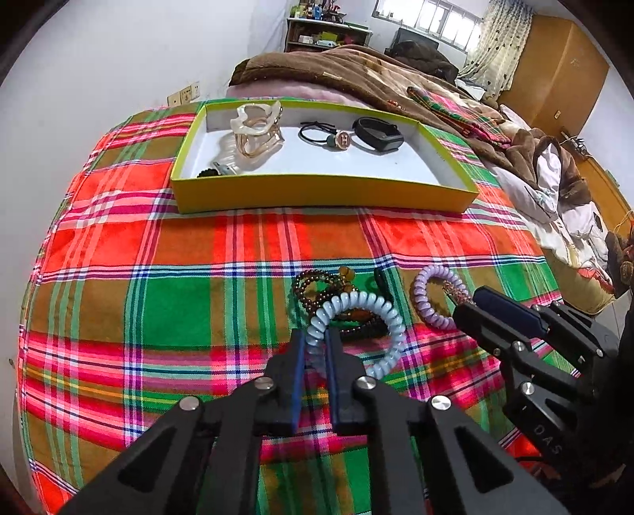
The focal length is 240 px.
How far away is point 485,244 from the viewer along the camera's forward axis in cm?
20.3

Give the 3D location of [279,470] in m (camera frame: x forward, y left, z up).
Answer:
(0.093, 0.017, -0.100)

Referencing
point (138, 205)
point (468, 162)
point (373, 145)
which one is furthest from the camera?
point (468, 162)

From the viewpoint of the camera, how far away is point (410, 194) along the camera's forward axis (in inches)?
7.39

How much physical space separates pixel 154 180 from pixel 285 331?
179 millimetres

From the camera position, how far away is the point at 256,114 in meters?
0.21

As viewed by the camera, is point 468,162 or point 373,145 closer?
point 373,145

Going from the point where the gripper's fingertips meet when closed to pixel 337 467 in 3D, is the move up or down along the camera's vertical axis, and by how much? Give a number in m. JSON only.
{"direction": "down", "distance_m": 0.068}

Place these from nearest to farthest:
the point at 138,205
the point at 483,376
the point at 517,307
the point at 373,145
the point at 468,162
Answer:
1. the point at 517,307
2. the point at 483,376
3. the point at 138,205
4. the point at 373,145
5. the point at 468,162

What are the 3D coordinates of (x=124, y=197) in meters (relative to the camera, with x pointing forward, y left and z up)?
(0.158, 0.164, 0.065)

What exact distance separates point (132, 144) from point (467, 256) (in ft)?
1.27

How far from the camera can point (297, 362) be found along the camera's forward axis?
0.302 feet

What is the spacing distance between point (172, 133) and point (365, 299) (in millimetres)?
279

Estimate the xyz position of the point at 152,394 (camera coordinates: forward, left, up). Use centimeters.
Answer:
(10.0, 8.8, -6.7)

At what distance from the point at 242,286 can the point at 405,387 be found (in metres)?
0.12

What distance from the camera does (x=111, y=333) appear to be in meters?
0.11

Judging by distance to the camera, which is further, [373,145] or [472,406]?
[373,145]

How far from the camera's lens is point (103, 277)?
12.1cm

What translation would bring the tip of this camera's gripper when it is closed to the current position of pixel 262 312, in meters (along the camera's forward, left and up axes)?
(0.007, 0.029, 0.012)

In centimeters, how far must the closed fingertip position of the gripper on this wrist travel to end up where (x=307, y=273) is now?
4.2

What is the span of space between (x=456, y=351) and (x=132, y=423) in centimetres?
20.8

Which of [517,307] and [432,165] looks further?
[432,165]

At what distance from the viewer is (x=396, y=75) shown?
2.183 feet

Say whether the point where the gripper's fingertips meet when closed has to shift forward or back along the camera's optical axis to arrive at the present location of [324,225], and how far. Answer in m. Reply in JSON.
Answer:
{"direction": "forward", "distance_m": 0.046}

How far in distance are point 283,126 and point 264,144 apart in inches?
3.28

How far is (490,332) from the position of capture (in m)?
0.11

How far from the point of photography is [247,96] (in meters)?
0.40
